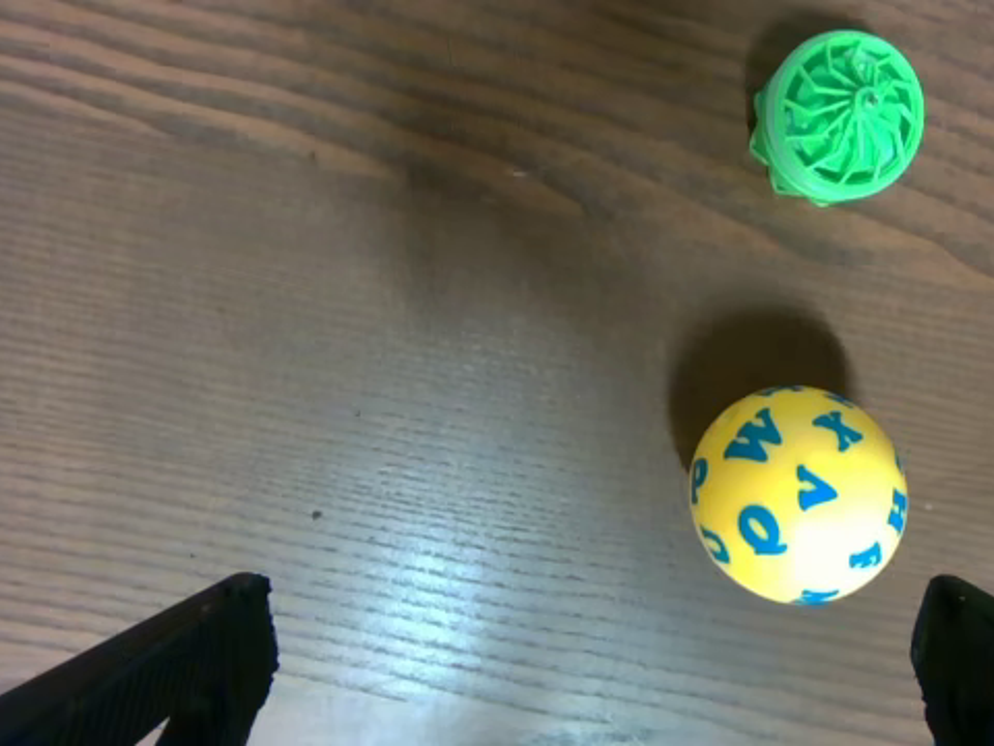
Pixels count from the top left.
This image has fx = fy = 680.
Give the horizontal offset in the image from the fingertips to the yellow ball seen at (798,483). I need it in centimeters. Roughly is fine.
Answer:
6 right
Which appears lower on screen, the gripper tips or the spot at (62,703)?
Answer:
the spot at (62,703)
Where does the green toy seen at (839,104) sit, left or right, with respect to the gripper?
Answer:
right
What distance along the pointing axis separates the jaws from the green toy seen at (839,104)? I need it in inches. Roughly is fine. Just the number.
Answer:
6
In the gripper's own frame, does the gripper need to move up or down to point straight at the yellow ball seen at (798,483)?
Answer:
down
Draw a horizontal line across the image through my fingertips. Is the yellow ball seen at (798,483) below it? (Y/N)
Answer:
N
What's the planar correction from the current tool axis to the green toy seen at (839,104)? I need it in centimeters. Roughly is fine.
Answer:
8 right, 6 up
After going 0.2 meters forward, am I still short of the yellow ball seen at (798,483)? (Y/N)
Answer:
N
